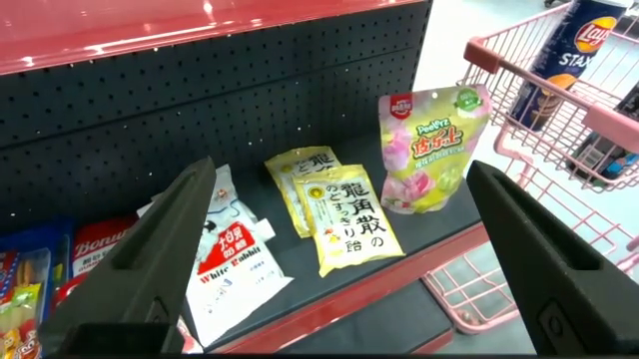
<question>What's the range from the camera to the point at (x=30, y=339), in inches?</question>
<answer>15</answer>
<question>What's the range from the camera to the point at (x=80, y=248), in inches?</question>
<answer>19</answer>
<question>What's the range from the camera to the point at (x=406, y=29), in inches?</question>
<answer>23</answer>
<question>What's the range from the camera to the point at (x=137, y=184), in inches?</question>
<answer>21</answer>
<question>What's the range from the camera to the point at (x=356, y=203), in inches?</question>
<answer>21</answer>
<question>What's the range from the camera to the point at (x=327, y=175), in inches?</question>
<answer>23</answer>
